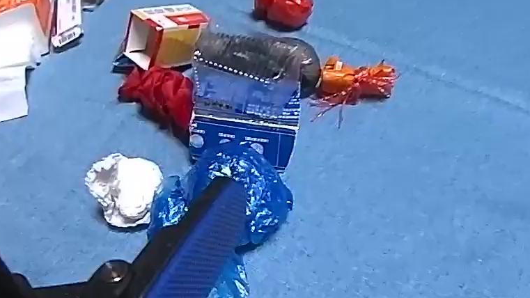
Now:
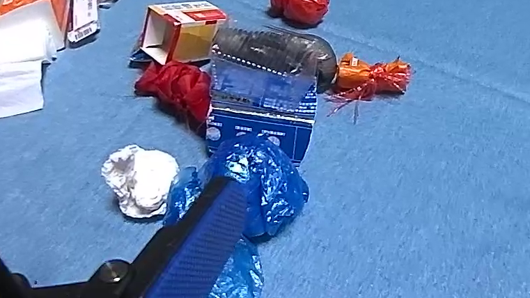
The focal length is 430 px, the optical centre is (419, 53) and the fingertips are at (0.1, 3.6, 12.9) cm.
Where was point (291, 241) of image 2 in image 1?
[276, 250]
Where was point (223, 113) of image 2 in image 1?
[205, 120]
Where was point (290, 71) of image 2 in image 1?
[272, 77]
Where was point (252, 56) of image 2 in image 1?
[234, 62]
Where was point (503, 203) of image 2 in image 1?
[489, 208]
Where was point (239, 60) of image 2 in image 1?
[220, 67]
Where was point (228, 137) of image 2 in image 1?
[211, 145]
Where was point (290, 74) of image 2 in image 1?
[272, 80]
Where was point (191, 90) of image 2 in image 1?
[174, 96]
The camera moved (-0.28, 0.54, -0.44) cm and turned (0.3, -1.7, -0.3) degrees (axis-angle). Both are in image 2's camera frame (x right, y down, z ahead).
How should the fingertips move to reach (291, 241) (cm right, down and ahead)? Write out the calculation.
In image 1: (276, 250)
Lens distortion: too large to triangulate
Estimated depth: about 26.7 cm
Right of the camera: about -8.9 cm
Down from the camera: about 13.0 cm
Offset = (right, down, depth) - fingertips = (-8.9, 13.0, 26.7) - (0.1, 3.6, 12.9) = (-9.0, 9.4, 13.8) cm
Would closing now pinch that exact spot? no
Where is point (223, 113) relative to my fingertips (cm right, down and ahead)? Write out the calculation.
In image 1: (205, 120)
Lens distortion: too large to triangulate
Estimated depth: about 29.8 cm
Right of the camera: about -14.9 cm
Down from the camera: about 4.5 cm
Offset = (right, down, depth) - fingertips = (-14.9, 4.5, 29.8) - (0.1, 3.6, 12.9) = (-15.0, 0.9, 16.9) cm
Would closing now pinch that exact spot? no
